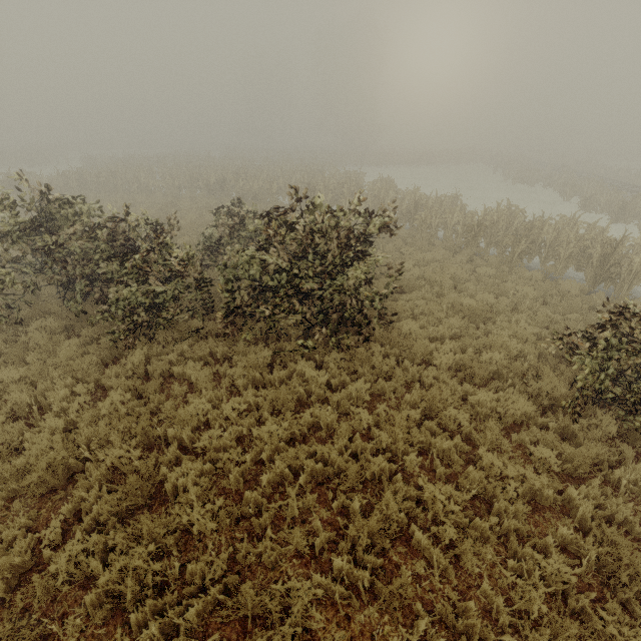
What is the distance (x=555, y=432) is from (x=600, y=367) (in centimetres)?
151

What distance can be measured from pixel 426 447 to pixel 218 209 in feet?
32.6

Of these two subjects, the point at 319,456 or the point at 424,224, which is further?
the point at 424,224

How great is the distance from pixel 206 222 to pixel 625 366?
16.4 m

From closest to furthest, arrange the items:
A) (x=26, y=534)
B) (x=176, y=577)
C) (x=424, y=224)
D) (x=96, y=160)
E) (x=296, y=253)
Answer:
1. (x=176, y=577)
2. (x=26, y=534)
3. (x=296, y=253)
4. (x=424, y=224)
5. (x=96, y=160)

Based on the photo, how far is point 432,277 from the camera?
10742mm

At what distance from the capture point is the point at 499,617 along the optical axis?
371 cm

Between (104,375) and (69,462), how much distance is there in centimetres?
227

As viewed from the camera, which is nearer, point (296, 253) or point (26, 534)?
point (26, 534)

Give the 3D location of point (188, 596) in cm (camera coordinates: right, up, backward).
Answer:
(-159, -334, -388)

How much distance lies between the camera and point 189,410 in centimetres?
579

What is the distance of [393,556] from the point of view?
168 inches

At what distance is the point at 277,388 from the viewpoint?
638 centimetres

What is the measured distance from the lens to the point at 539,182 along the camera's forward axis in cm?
3394

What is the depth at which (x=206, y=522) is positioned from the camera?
14.4ft

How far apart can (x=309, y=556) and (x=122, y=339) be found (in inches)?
245

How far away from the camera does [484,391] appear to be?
6.33 m

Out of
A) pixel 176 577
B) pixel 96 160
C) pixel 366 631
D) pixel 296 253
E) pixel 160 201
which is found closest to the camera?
pixel 366 631

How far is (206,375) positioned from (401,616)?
5.14 m

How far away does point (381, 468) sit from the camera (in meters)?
5.11

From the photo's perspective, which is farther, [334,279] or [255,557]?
[334,279]
